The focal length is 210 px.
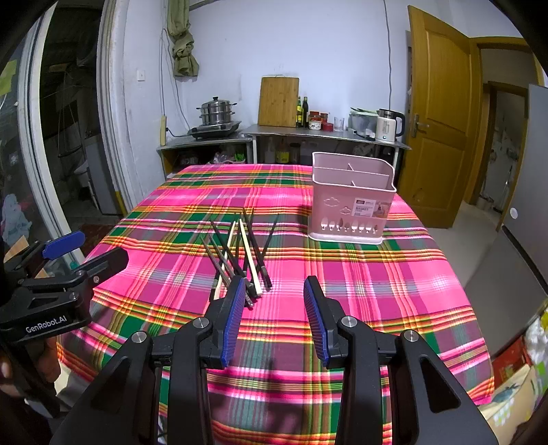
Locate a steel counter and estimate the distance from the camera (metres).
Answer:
(329, 135), 1.280 metres

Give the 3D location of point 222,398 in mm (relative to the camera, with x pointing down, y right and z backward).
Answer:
(175, -52, -162)

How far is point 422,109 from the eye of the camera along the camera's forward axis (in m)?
1.068

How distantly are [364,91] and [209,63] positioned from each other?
1.359 m

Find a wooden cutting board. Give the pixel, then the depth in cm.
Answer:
(278,102), 148.8 cm

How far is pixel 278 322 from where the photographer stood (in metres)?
0.245

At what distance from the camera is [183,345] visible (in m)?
0.063

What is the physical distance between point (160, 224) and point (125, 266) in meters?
0.325

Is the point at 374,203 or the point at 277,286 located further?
the point at 374,203

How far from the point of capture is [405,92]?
1.292m

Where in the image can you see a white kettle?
(389, 125)

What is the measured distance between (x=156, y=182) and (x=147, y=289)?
1422 mm

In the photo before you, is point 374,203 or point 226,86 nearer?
point 374,203

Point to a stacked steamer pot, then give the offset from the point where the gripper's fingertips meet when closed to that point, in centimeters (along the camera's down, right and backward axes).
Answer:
(218,111), offset (-90.6, -40.3, -120.6)

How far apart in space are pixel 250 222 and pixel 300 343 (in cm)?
26.9

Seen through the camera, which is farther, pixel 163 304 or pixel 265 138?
pixel 265 138

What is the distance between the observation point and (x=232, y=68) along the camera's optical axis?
139.0cm

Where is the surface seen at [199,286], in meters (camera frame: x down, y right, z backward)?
(0.084, -0.110, -0.295)

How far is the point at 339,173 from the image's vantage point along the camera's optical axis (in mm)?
355

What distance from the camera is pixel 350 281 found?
0.297m

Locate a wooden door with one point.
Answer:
(442, 113)

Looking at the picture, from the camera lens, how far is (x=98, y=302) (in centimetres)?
24.6

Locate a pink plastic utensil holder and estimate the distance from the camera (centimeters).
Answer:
[349,202], 33.3 centimeters
